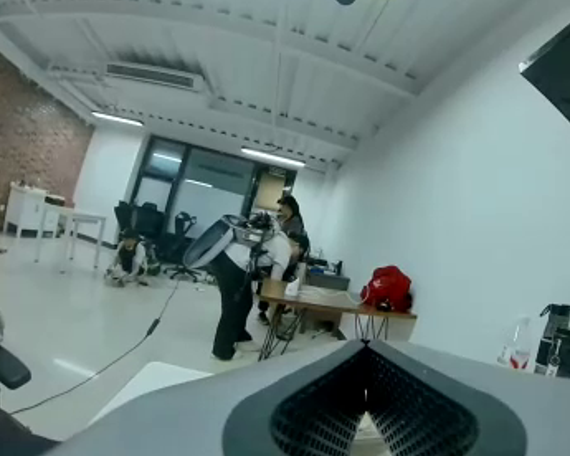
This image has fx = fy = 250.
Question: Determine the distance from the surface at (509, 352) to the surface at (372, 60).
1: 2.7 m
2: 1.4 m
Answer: 1

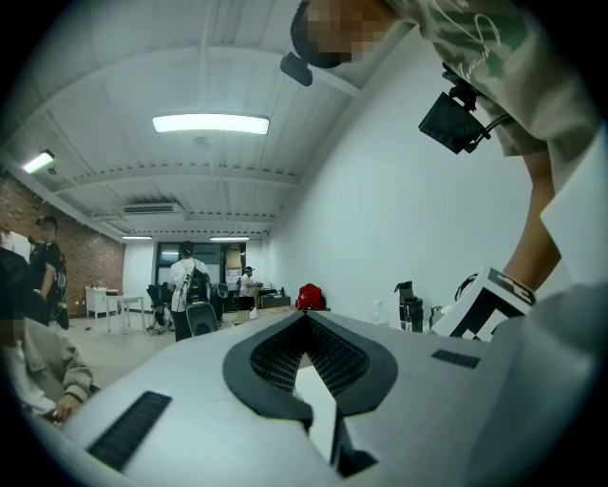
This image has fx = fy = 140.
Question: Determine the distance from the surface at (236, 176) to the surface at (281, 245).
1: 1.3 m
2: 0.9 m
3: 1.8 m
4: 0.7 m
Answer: 3

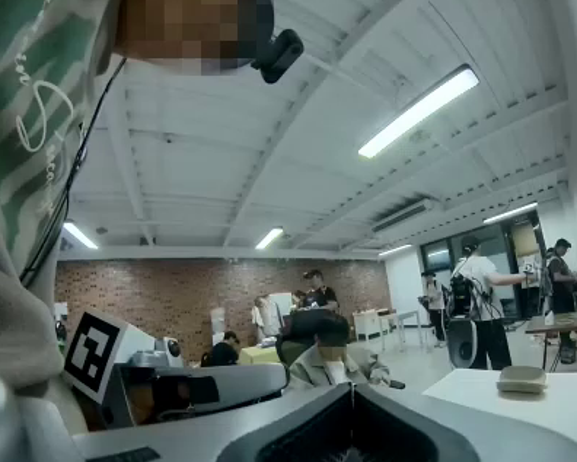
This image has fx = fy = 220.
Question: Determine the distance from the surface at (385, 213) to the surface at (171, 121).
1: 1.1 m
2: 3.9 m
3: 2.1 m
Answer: 2

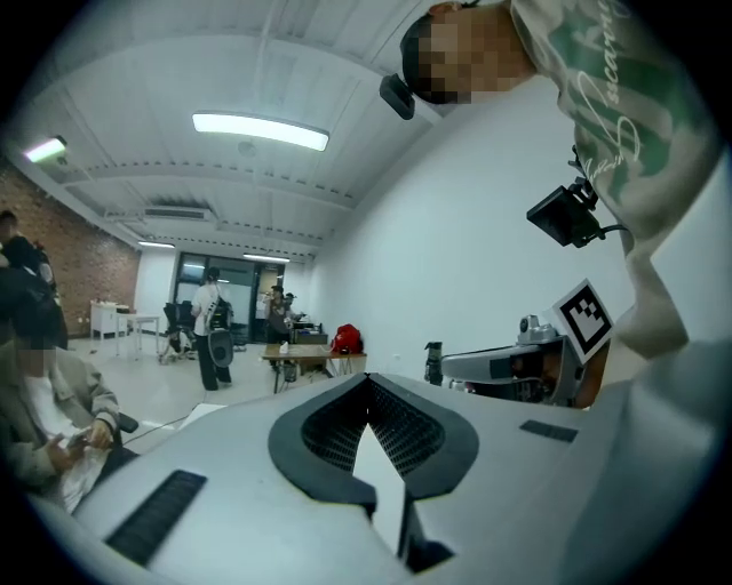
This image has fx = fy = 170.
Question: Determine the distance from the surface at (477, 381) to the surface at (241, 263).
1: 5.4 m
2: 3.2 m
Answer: 1

